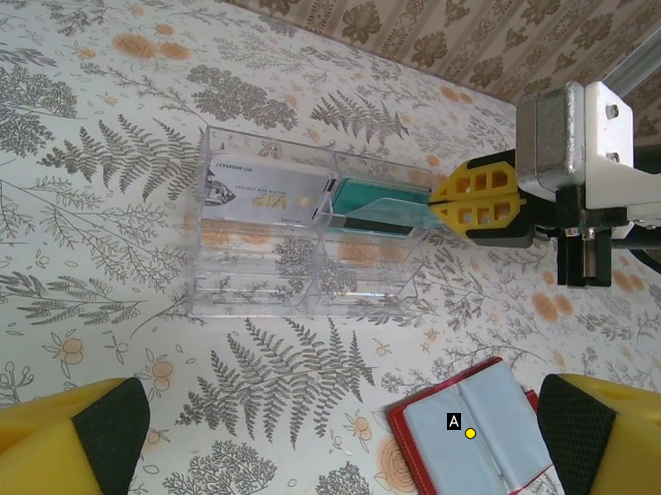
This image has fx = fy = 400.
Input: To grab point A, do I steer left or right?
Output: Right, no doubt.
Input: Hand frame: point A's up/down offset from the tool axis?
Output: Approximately 21.9 cm down.
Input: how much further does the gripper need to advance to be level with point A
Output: 16.8 cm or so.
